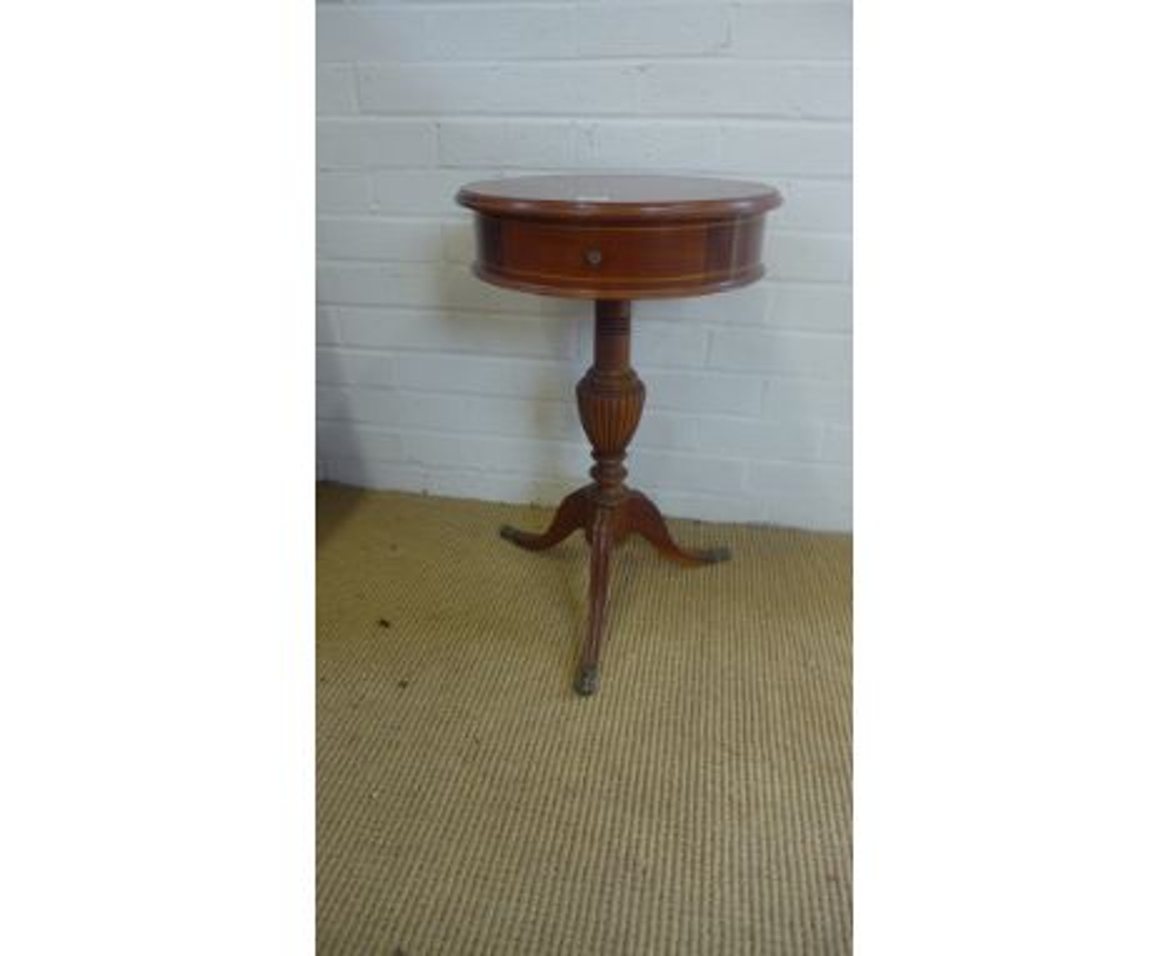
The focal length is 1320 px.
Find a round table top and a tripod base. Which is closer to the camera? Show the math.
Round table top: pixel (619, 198), depth ≈ 158.5 cm
Tripod base: pixel (601, 539), depth ≈ 184.7 cm
Comparison: 158.5 < 184.7
Closer: round table top
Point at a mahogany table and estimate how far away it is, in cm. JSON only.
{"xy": [616, 271], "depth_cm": 157.2}
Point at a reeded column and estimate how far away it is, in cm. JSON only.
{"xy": [611, 399], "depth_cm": 182.8}
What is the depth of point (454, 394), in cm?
222.3
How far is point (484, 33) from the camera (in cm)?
195.4
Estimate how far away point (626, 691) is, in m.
1.724
